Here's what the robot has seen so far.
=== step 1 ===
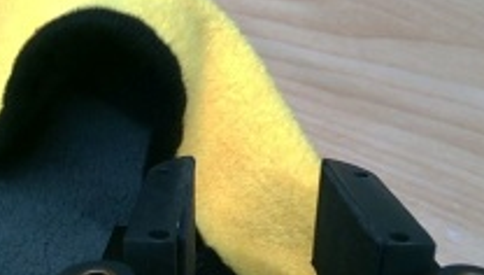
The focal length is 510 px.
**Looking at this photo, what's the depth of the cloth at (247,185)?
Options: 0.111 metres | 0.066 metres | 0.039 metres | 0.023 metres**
0.111 metres

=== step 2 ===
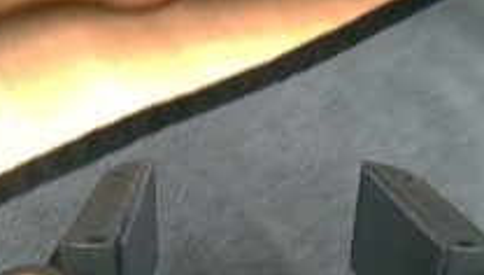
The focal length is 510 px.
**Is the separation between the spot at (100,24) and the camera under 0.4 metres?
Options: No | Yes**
Yes

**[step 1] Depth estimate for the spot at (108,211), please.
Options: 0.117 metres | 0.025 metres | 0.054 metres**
0.117 metres

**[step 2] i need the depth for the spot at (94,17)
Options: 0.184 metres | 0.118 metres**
0.184 metres

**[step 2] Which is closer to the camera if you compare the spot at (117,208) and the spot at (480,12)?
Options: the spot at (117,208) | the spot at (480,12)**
the spot at (117,208)

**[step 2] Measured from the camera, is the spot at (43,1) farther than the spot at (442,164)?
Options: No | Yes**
Yes

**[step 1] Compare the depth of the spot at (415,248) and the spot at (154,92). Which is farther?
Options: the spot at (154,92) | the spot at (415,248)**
the spot at (154,92)

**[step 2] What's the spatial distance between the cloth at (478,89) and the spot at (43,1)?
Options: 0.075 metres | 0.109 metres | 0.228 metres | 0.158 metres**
0.158 metres

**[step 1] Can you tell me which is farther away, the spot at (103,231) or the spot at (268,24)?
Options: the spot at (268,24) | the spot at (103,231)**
the spot at (268,24)

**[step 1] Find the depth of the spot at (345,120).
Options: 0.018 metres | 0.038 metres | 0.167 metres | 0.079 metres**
0.167 metres

